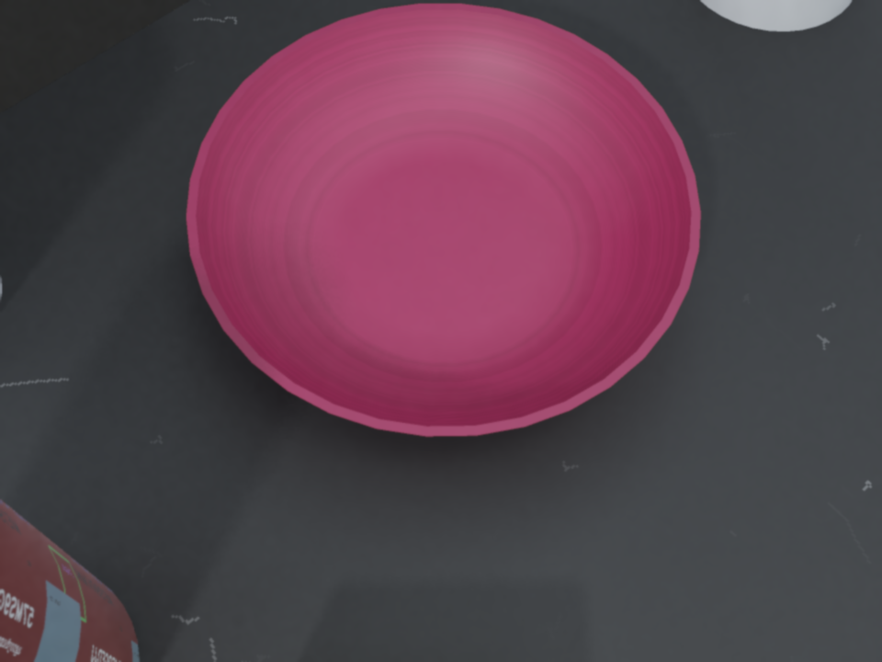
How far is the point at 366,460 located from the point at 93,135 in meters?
0.17

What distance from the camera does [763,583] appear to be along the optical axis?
31.4cm

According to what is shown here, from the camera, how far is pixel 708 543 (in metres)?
0.32

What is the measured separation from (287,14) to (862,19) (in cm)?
23.2

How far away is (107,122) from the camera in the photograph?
38.7 centimetres

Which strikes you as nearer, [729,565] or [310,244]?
[729,565]

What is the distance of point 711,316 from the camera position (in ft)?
1.16

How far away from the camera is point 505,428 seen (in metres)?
0.30

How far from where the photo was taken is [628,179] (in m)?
0.36

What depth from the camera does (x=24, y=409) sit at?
33.5cm

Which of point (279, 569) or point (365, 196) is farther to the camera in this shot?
point (365, 196)

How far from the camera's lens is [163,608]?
0.31 m

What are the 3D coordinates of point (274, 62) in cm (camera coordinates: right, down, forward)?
(-5.8, -9.3, 35.8)

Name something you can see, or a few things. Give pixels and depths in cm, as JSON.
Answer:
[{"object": "bowl", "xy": [443, 220], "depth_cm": 36.5}]

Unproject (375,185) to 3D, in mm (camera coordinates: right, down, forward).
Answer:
(-24, -52, 371)

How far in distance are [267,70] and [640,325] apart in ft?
0.51

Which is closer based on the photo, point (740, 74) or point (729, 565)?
point (729, 565)

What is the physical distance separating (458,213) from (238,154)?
7.9 centimetres
